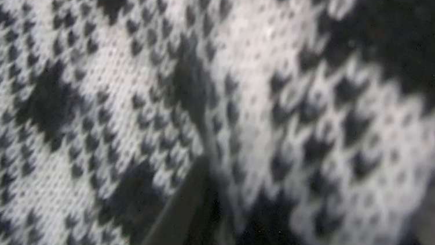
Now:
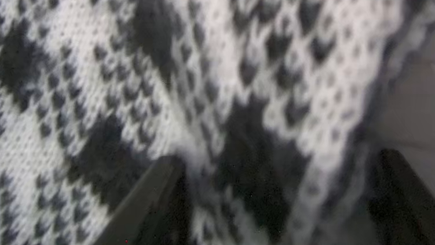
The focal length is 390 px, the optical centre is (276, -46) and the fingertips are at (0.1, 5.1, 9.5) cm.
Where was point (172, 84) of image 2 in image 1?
[213, 142]
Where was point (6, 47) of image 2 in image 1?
[39, 87]
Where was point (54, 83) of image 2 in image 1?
[88, 126]
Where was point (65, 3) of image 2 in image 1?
[104, 50]
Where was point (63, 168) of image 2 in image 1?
[94, 209]
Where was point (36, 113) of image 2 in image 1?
[68, 154]
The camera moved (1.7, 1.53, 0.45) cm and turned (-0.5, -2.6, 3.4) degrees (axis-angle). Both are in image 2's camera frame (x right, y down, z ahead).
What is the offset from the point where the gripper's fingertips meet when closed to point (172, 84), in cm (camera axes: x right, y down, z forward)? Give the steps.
In image 1: (213, 142)
Lens distortion: small
Corrected for the turn = (213, 142) rotated by (0.5, 2.6, -3.4) degrees = (242, 140)
Shift in x = 242 - 172 = 70 px
Pixels from centre = 242 - 276 = -34 px
Depth = (focal length · move right - pixels from centre · move ahead) / shift = (390 · 1.7 - (-34) · 0.45) / 70 = (663 - (-15.3)) / 70 = 678.3 / 70 = 9.7 cm
Right of the camera ≈ -2.6 cm
Down from the camera ≈ 3.0 cm
From the fingertips = (right, down, depth) - fingertips = (-2.6, 3.0, 9.7) - (0.1, 5.1, 9.5) = (-2.7, -2.1, 0.2) cm
Would closing now pinch that exact spot? maybe
